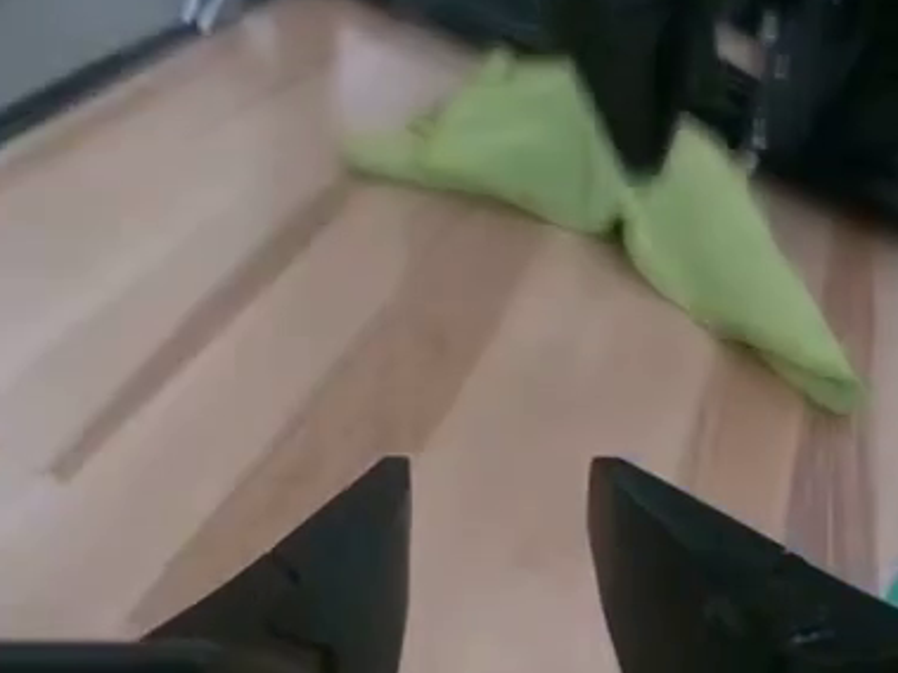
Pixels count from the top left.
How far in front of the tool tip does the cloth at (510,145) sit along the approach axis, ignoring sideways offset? Roughly 29.9 centimeters.
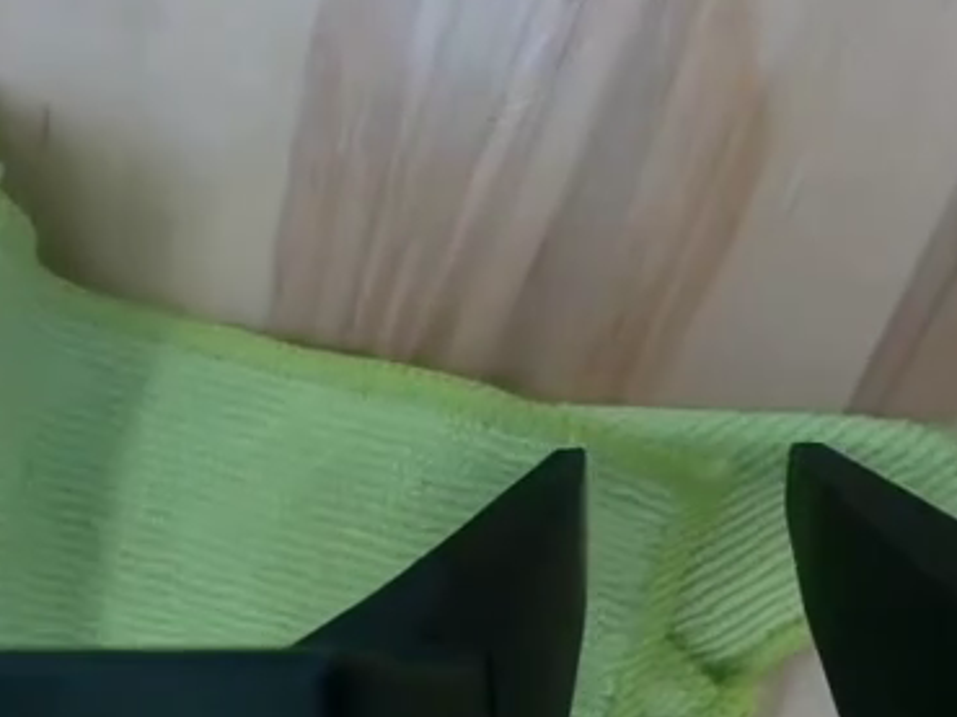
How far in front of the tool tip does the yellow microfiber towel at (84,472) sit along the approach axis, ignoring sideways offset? Roughly 1.3 centimeters.
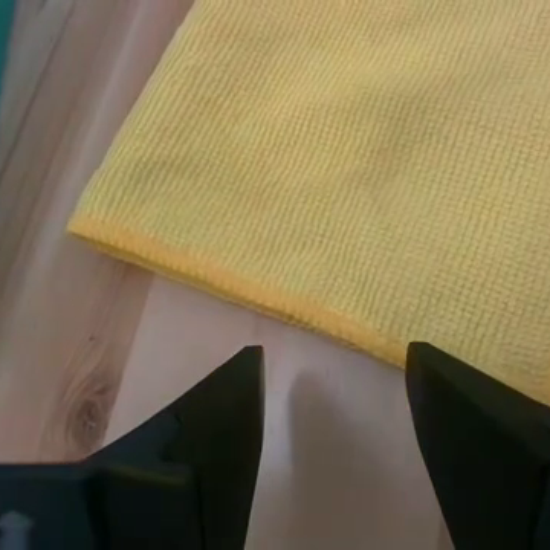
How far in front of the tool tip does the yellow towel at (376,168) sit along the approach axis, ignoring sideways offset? Roughly 3.8 centimeters.
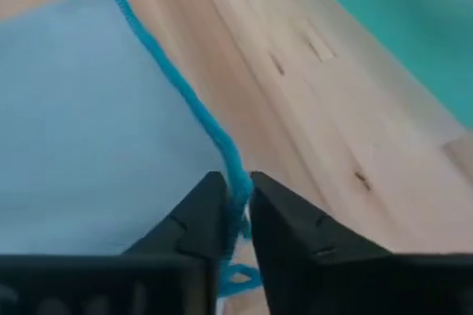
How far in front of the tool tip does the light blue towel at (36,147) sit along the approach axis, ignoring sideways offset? Roughly 5.6 centimeters.
